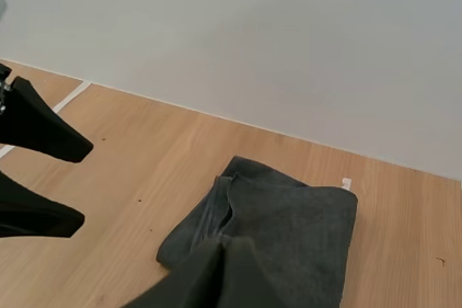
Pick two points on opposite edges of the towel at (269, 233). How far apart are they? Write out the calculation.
True size ~ 18.3 cm
Opposite edges: (198, 204), (345, 266)
Size in pixels = sqrt((345 - 198)**2 + (266 - 204)**2) = 160 px
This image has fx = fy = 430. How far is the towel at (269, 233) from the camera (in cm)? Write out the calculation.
Depth = focal length * true size / size in pixels = 430 * 18.3 / 160 = 49.2 cm
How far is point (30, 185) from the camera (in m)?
0.517
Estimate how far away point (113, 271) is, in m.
0.440
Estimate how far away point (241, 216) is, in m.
0.495
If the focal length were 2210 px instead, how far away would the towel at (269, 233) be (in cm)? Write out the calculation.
Depth = focal length * true size / size in pixels = 2210 * 18.3 / 160 = 252.8 cm
